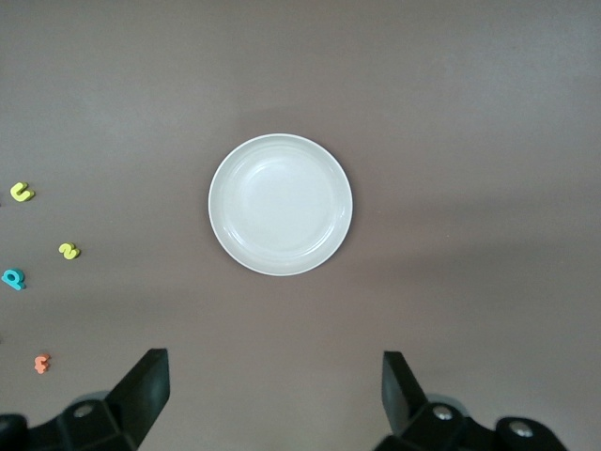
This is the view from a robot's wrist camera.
**Question:** Point column 445, row 372 — depth?
**Answer:** Estimated at 579 millimeters.

**Question:** For this image, determine the depth of point column 384, row 146.
**Answer:** Roughly 506 millimeters.

**Question:** What is the distance between the camera and point column 116, row 73?
**Answer:** Close to 488 millimeters.

